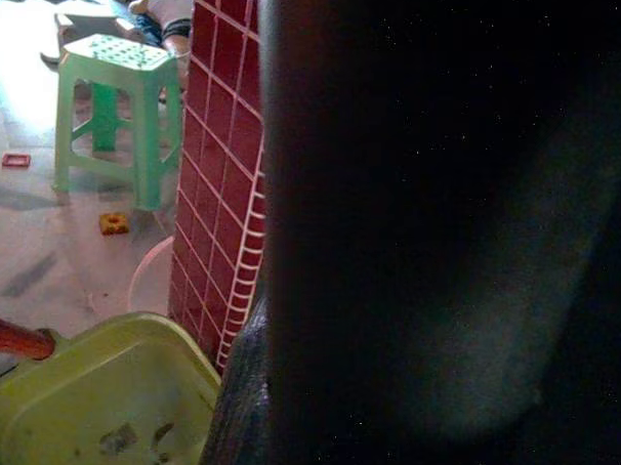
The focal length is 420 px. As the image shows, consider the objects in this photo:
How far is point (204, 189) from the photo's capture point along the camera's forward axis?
1.267 ft

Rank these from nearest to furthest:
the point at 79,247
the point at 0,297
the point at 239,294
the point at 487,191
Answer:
the point at 487,191
the point at 239,294
the point at 0,297
the point at 79,247

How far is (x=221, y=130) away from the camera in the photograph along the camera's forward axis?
33.4 centimetres

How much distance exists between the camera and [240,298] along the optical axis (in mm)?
394

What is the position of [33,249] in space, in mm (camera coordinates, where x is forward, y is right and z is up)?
(1060, -711, -43)

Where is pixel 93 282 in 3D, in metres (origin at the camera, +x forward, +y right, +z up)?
(1.026, -0.537, -0.123)

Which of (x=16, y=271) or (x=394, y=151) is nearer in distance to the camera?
(x=394, y=151)

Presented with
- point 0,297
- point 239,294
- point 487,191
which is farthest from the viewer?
point 0,297

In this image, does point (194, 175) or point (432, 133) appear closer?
point (432, 133)

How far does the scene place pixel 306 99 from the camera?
2.42 inches

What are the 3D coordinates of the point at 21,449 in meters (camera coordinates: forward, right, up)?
(0.450, -0.312, -0.233)

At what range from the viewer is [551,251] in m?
0.062

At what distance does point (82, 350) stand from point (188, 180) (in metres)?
0.230

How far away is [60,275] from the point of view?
1017mm

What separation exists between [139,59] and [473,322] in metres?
1.274

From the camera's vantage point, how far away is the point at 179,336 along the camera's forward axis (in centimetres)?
45.1

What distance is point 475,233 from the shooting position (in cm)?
6.1

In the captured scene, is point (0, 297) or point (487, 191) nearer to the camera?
point (487, 191)

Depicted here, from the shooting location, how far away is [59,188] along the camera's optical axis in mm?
1272

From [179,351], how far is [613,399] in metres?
0.470

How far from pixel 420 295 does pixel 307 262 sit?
0.059 ft

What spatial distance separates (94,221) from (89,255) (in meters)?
0.147

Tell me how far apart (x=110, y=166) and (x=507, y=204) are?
136.3cm
